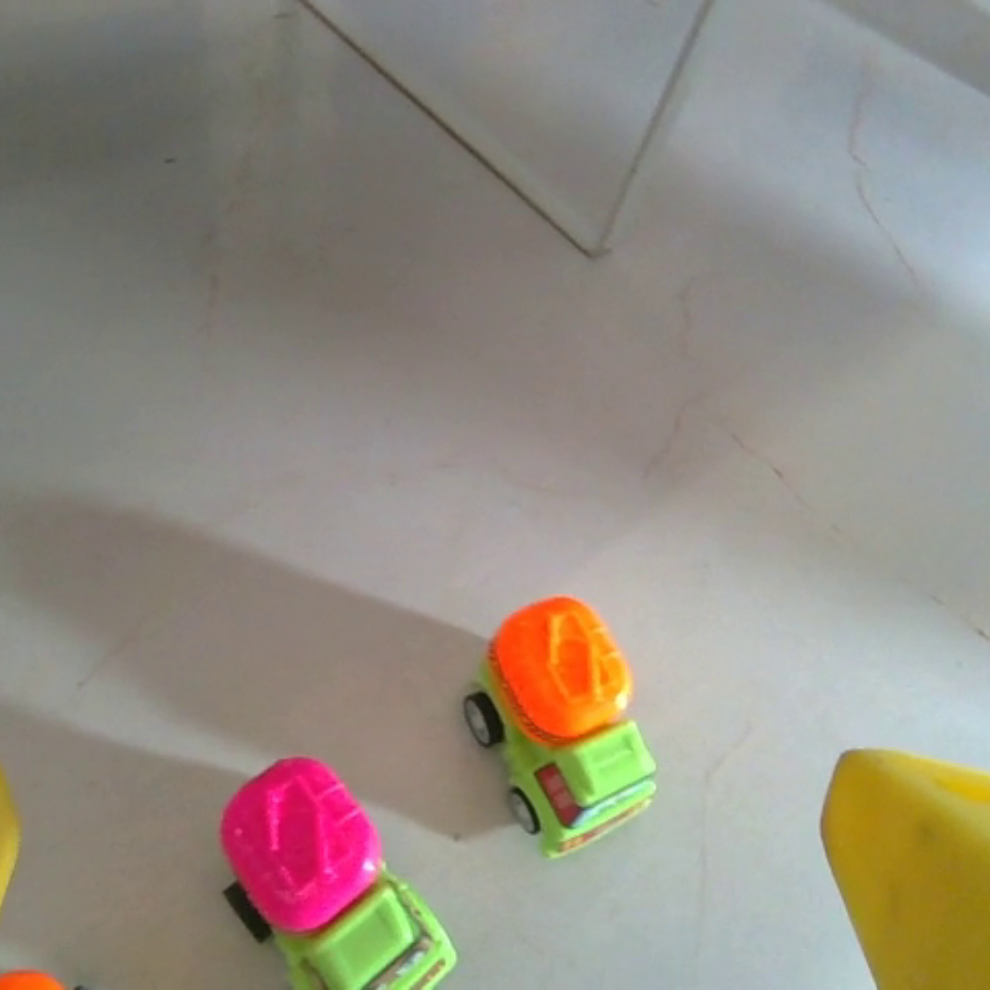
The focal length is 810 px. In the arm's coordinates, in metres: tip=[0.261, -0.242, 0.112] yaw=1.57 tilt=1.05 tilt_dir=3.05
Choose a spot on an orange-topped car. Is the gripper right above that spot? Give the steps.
Orange-topped car: at (551, 700)
Spot straight below the gripper: (360, 881)
Offset right in the image ≈ 0.038 m
Offset up in the image ≈ 0.035 m
Image right, in the arm's axes = (cos(yaw), sin(yaw)) = (cos(1.57), sin(1.57)) = (0.001, 1.000)
Image up, in the arm's axes = (-sin(yaw), cos(yaw)) = (-1.000, 0.001)
Move = offset right × image right + offset up × image up = 0.038 × (0.001, 1.000) + 0.035 × (-1.000, 0.001) = (-0.035, 0.038) m
Target = tip + move = (0.261, -0.242) + (-0.035, 0.038) = (0.226, -0.204) m
Length of the move = √((-0.035)² + 0.038²) = 0.052 m
Lined up (within 0.02 m)? 0.052 ≥ 0.02, so no
